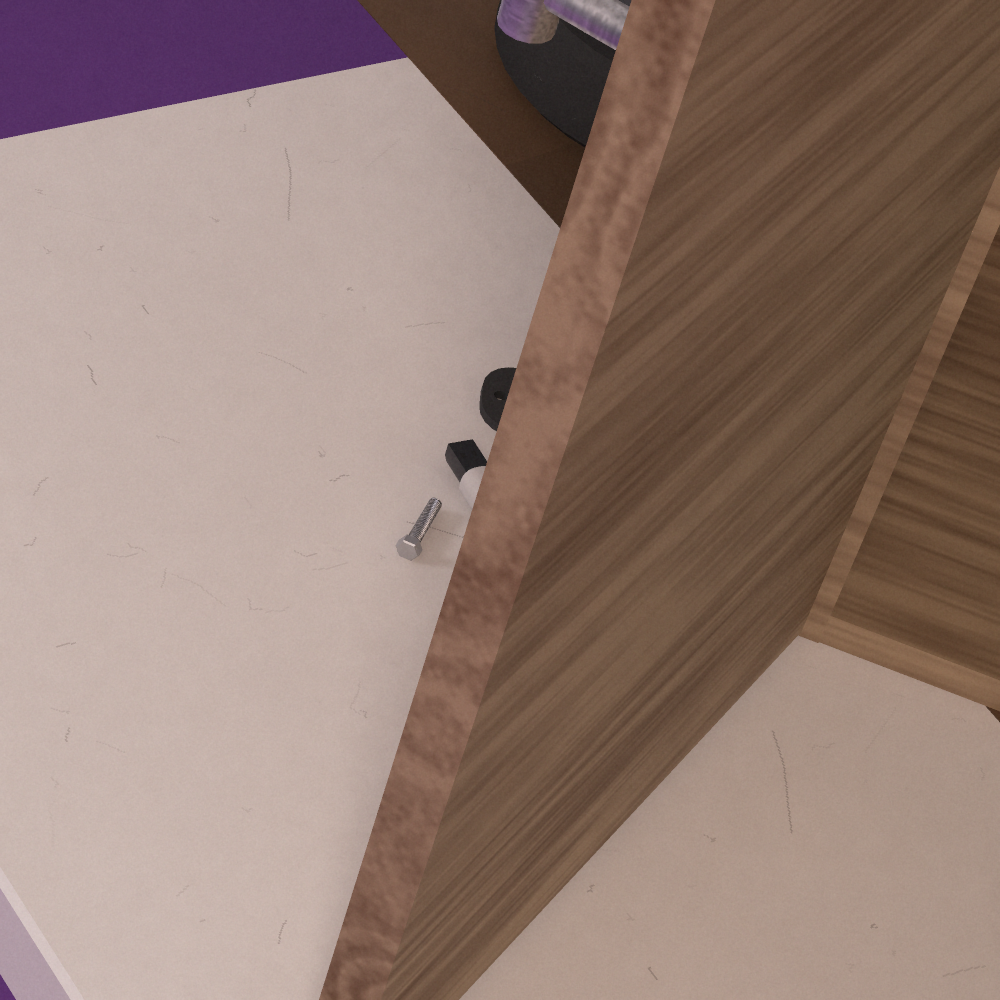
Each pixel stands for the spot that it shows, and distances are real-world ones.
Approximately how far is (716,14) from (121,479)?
1.256 feet

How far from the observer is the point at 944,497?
3.026 ft

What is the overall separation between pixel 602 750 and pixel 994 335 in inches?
11.64

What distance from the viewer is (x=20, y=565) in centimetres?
83.2

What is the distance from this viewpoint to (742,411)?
679mm

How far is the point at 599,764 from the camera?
0.749 m

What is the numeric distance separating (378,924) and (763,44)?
22.6 centimetres

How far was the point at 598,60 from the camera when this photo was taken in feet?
3.289

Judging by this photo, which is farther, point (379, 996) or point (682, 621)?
point (682, 621)

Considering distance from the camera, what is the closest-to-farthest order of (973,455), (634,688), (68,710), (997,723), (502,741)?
(502,741) < (634,688) < (68,710) < (997,723) < (973,455)

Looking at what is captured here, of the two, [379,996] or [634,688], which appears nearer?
[379,996]

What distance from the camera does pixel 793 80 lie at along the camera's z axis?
575 mm

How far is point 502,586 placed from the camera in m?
0.605

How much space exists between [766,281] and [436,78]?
1.361 feet

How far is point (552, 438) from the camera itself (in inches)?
22.78

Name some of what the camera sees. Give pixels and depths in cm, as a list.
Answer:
- bolt [418, 531]: 87.0 cm

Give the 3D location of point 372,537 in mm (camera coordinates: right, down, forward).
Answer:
(-35, 10, 871)

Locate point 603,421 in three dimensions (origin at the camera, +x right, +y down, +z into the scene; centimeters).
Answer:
(1.9, -1.5, 59.0)
